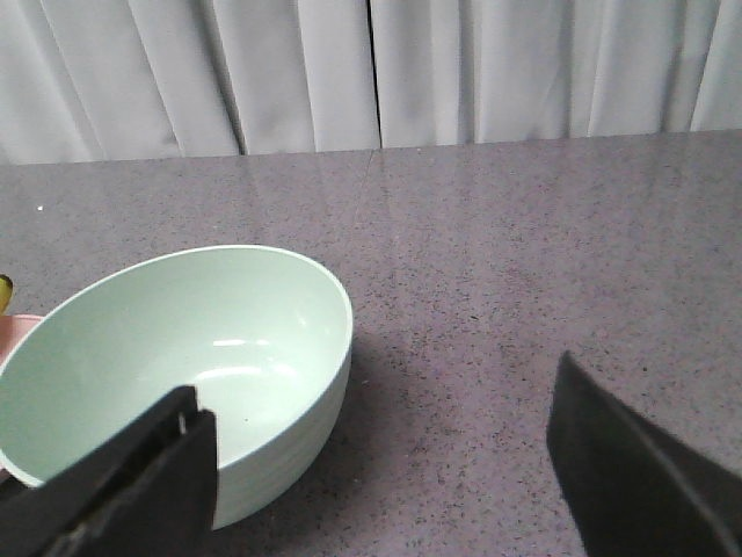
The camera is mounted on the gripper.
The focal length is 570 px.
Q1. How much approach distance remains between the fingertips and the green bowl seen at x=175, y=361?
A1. Roughly 26.3 centimetres

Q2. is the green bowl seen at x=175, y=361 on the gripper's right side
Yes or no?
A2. No

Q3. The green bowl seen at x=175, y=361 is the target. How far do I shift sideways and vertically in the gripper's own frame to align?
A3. Left 14.3 centimetres, down 13.8 centimetres

